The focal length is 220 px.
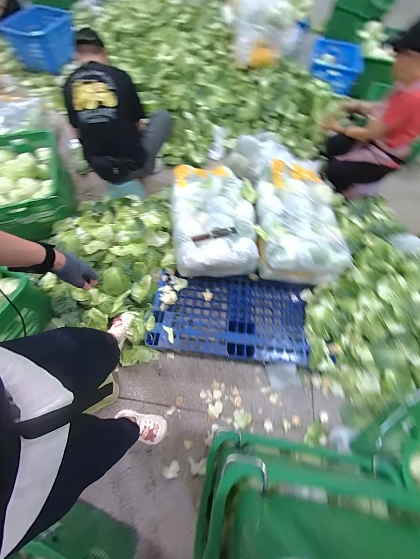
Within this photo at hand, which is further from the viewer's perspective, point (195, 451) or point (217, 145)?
point (217, 145)

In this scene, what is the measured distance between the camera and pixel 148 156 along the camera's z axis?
144.9cm

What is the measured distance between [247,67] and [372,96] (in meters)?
1.159

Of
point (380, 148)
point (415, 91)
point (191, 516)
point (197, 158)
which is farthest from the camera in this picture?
point (197, 158)

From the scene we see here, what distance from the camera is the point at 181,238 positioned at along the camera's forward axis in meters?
1.126

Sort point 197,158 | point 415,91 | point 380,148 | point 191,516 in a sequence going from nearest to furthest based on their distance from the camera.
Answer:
1. point 191,516
2. point 415,91
3. point 380,148
4. point 197,158

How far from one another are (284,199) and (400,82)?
3.100ft

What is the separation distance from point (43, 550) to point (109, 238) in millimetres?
1189

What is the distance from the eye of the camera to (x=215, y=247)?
1.098 m

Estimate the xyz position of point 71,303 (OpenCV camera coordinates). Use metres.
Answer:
(-0.760, 0.130, 1.192)

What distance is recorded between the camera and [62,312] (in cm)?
120.2

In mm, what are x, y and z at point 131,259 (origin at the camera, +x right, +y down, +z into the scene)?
(-453, -117, 1247)

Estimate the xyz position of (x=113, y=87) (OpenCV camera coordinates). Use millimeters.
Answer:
(-539, -1077, 1214)

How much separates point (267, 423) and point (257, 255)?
86.3cm

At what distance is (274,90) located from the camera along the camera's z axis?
1.930m

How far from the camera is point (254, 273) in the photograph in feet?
4.072

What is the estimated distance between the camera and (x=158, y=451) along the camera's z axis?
3.474 ft

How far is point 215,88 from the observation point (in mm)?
2055

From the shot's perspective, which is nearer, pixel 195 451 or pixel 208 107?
pixel 195 451

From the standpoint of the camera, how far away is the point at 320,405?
1.161 meters

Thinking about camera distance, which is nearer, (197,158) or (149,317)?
(149,317)

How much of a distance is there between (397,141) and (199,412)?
202.9cm

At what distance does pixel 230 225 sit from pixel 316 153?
1.272 metres
